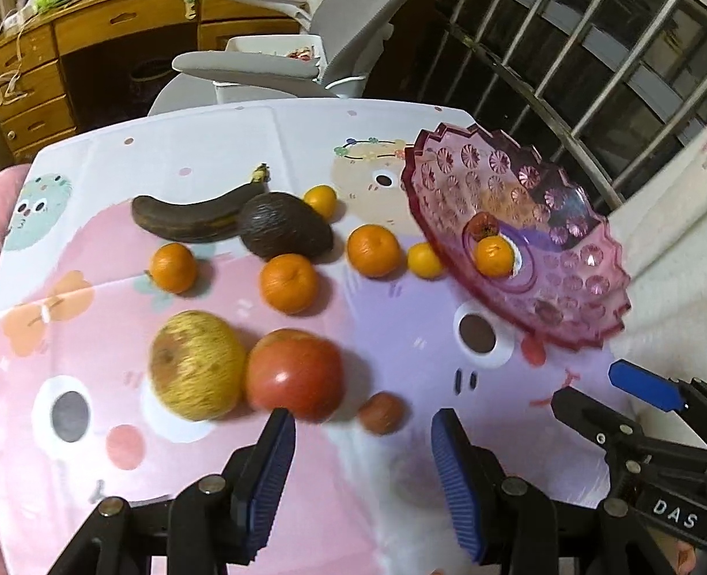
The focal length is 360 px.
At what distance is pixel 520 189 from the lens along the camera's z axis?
1.306 feet

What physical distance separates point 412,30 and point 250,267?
895mm

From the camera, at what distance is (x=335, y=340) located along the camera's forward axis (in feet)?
0.919

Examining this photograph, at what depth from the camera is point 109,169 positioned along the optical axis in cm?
32.4

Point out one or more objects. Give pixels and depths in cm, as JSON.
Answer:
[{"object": "red apple", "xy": [295, 380], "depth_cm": 19.6}, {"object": "dark banana", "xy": [194, 218], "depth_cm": 28.0}, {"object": "avocado", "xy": [284, 226], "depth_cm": 27.1}, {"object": "yellow apple", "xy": [195, 365], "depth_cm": 19.2}, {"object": "table", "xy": [303, 128], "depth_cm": 40.9}, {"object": "small red date", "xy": [381, 412], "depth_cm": 23.2}]

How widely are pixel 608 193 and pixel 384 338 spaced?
440 millimetres

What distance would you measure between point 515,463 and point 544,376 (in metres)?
0.095

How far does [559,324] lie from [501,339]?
6.0 centimetres

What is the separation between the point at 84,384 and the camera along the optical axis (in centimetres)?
21.5

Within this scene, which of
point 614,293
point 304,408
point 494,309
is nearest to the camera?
point 304,408

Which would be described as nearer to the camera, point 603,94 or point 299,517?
point 299,517

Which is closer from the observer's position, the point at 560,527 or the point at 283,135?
the point at 560,527

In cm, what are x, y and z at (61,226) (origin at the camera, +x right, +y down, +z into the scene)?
(-30.5, -7.5, 27.7)

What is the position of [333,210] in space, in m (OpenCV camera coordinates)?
(-0.018, -0.073, 0.329)

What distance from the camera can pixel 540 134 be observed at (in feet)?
1.798

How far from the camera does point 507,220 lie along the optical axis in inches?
15.67

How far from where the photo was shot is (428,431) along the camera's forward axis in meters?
0.258

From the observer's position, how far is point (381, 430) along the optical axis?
0.770 ft
